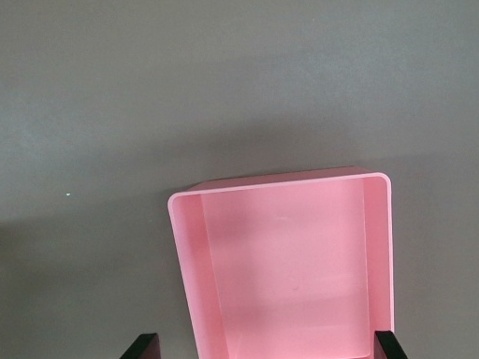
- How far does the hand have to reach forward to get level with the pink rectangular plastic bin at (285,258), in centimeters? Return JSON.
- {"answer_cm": 34.7}
